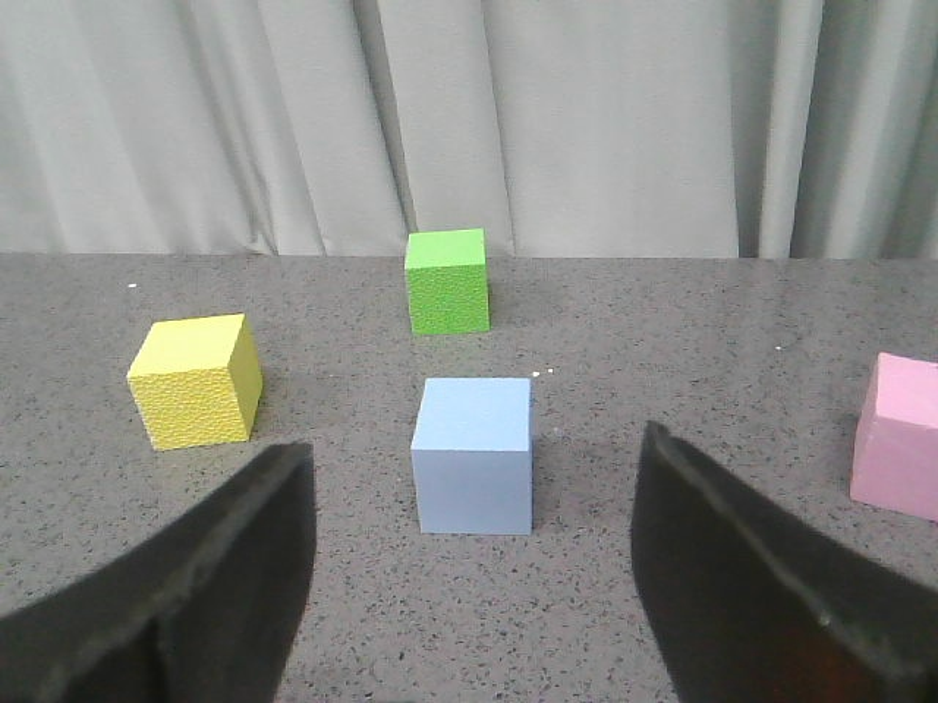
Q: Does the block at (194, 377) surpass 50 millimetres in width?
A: yes
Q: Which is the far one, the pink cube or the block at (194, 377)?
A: the block
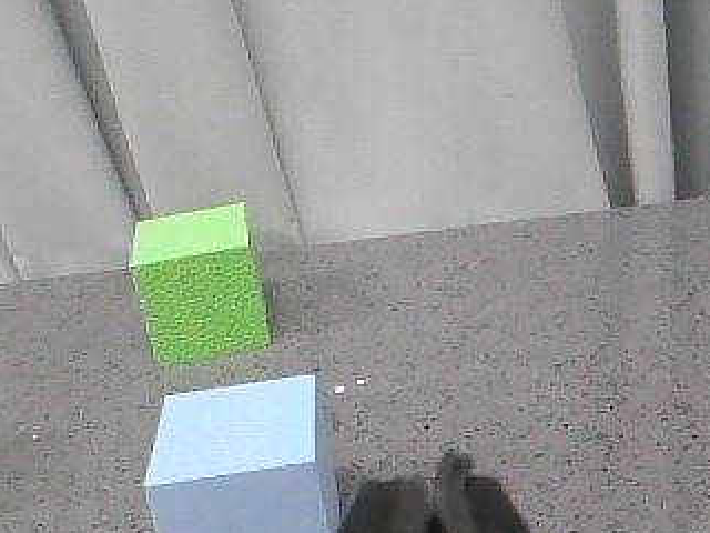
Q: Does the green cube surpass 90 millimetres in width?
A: no
